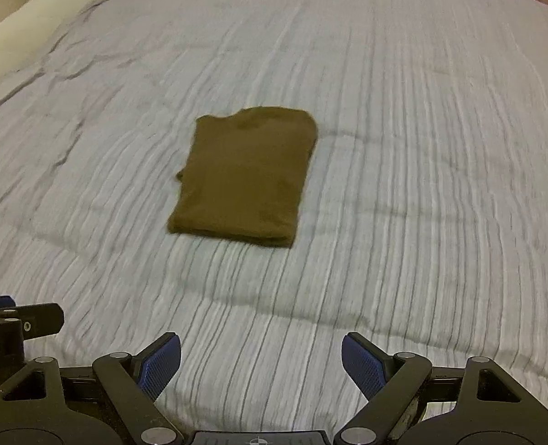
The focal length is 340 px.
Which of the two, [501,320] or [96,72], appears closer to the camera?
[501,320]

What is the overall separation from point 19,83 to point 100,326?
0.82 m

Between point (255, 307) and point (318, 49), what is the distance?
572 millimetres

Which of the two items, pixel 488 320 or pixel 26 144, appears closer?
pixel 488 320

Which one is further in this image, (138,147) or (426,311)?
(138,147)

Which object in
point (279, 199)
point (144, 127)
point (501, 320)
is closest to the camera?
point (501, 320)

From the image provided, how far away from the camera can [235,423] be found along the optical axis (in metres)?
0.31

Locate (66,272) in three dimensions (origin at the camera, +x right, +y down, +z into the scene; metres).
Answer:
(-0.315, 0.071, 0.451)

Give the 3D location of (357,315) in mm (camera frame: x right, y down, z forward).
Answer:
(96, 104, 373)

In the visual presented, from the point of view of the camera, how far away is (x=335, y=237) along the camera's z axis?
42.9 cm

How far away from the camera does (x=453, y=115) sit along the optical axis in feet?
1.76

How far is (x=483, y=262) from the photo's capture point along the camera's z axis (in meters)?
0.38

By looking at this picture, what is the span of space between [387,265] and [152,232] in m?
0.32

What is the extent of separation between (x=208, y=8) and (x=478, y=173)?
34.32 inches

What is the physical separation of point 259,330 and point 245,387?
7.0 cm

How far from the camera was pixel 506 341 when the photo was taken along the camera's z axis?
0.32 m

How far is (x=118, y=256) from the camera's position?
1.497ft

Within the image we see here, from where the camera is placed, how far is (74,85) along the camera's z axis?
730mm

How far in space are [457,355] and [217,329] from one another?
0.28 metres

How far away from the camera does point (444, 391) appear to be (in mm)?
78

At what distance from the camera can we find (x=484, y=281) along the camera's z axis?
369 millimetres

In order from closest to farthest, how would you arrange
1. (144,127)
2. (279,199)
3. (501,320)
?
(501,320), (279,199), (144,127)

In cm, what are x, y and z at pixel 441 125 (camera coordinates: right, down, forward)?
(28.7, -17.2, 52.5)
